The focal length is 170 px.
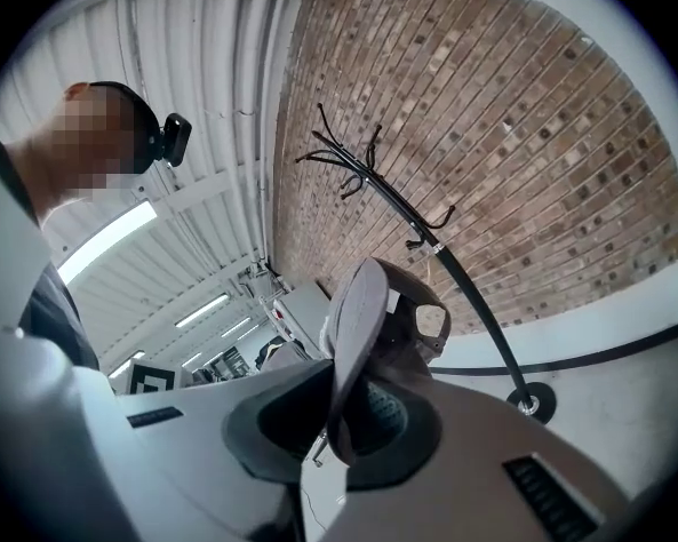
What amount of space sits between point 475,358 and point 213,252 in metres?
3.41

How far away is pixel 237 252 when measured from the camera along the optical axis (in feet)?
9.43

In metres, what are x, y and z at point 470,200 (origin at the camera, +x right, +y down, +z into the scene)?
(0.579, -0.309, 0.622)

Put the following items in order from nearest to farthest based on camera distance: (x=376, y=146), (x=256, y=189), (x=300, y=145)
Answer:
(x=376, y=146), (x=300, y=145), (x=256, y=189)

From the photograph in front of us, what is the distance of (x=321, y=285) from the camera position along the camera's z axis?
228.6 cm

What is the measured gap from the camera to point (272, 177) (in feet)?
5.74

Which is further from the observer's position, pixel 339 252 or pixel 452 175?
pixel 339 252

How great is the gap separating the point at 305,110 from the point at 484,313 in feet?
5.08

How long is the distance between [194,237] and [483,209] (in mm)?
2878

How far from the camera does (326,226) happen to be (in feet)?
5.01

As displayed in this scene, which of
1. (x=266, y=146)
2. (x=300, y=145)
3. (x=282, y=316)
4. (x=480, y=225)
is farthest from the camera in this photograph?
(x=282, y=316)

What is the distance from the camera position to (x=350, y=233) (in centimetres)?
134.6

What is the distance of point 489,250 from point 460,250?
0.15 m

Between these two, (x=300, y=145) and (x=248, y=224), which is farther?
(x=248, y=224)

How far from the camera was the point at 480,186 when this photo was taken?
1.838 feet

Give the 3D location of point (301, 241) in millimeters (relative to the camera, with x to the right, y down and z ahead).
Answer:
(-460, -354, 2066)

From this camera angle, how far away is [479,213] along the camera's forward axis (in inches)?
24.30

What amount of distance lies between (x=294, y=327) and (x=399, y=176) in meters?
1.86

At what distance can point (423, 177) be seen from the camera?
728 mm

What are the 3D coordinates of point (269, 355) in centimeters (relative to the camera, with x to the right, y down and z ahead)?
(-68.5, 82.6, 154.9)

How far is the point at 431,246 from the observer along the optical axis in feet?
1.91

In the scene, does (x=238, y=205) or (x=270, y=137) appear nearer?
(x=270, y=137)

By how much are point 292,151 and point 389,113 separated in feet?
3.15
